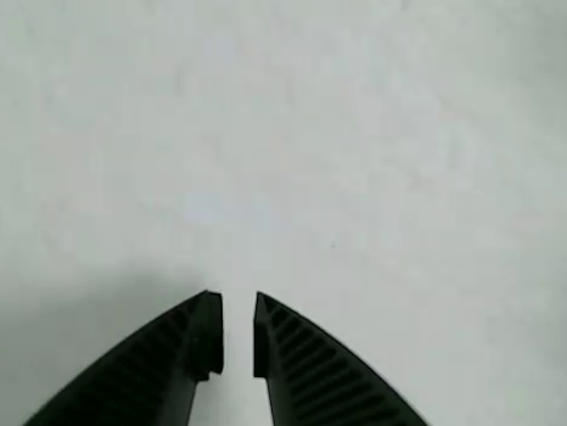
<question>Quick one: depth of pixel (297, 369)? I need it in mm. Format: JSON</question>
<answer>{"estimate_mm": 101}</answer>
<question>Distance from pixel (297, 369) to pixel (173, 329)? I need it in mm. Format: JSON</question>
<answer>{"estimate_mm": 29}</answer>
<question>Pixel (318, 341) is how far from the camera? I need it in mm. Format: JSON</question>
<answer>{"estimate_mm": 110}</answer>
